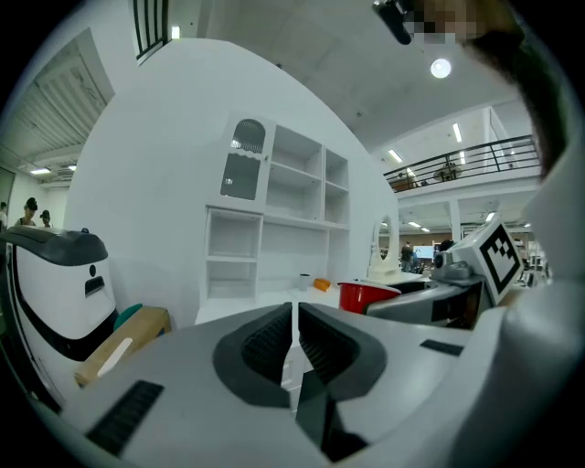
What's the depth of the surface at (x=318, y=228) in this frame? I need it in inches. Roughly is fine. 42 inches
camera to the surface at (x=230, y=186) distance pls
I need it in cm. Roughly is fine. 64 centimetres
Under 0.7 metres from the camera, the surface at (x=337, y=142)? no
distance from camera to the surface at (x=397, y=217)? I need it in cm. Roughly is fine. 206 centimetres
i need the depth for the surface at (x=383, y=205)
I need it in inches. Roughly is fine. 71 inches
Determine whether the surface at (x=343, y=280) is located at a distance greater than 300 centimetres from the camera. no
